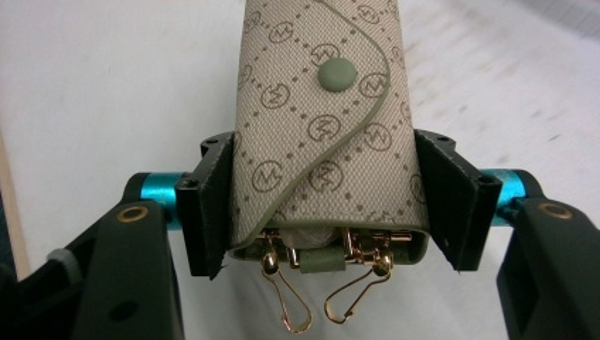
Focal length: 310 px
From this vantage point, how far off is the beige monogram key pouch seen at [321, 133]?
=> 3.5 inches
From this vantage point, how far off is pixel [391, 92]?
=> 3.8 inches
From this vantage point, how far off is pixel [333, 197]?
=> 3.3 inches
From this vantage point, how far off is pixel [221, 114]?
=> 5.9 inches
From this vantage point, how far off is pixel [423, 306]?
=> 4.4 inches
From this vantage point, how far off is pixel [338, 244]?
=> 3.5 inches
